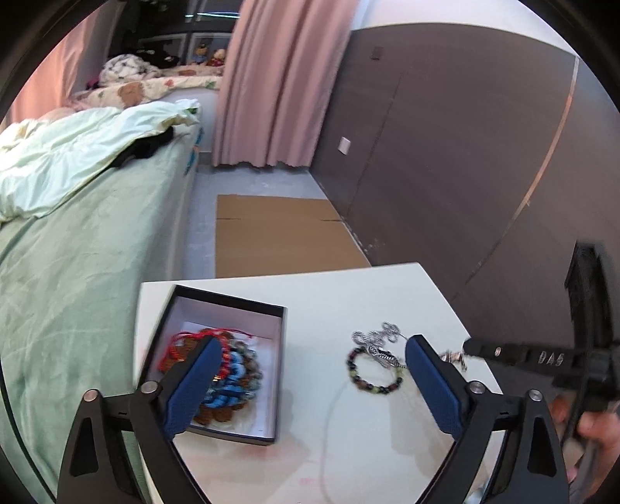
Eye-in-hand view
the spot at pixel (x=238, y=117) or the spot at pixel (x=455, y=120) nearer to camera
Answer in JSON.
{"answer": "spot at pixel (x=455, y=120)"}
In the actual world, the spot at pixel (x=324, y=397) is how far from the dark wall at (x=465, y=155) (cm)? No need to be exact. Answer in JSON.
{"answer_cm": 78}
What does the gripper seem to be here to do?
It seems to be sorting or packing jewelry, probably moving pieces between the tabletop and the open box.
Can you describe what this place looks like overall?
It looks like a bedroom, with a bed under pale green covers on the left and pink curtains toward the back. In front is a white tabletop holding an open box and some jewelry, and a dark panelled wall runs along the right. Dark gripper jaws with blue pads reach in from the bottom of the view.
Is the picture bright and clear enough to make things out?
Yes, the room is lit well enough to see the main things, though fine details look a little soft.
